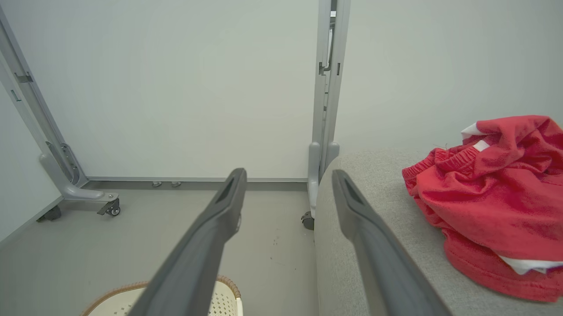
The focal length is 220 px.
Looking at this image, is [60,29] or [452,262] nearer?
[452,262]

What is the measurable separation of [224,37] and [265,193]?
58.1 centimetres

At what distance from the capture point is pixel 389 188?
35.4cm

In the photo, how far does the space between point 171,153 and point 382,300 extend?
0.89 meters

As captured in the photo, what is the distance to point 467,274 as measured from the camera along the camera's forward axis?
21.3 cm

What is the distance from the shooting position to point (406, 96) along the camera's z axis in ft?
2.23

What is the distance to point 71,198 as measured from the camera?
0.77 meters

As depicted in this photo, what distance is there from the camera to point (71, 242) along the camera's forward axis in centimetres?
69.9

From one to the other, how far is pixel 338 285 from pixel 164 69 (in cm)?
74.1

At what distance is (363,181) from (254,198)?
1.848ft

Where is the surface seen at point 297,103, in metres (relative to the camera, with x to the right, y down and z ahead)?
(0.056, -0.177, 0.713)

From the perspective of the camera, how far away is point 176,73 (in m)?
0.68

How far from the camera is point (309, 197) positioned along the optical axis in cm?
76.0

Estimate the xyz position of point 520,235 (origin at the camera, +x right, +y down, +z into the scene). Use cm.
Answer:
(21.2, 6.9, 17.9)

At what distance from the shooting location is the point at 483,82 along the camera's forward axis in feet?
2.12

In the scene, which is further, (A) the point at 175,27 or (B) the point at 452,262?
(A) the point at 175,27

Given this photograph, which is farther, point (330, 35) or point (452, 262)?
point (330, 35)

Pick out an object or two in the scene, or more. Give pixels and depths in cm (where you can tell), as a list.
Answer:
- clothing [488,192]: 21.6 cm
- seat [378,206]
